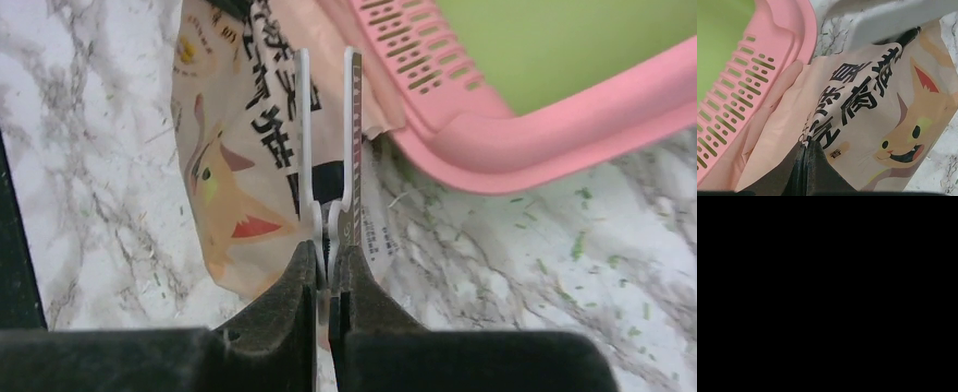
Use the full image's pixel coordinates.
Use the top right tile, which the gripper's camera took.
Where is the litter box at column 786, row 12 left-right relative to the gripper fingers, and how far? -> The off-center distance of the litter box at column 786, row 12 from the gripper centerline is 0.8 inches to the left.
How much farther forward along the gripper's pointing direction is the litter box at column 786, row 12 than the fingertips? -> Along where the gripper points, the separation between its tips and the litter box at column 786, row 12 is 5.5 inches.
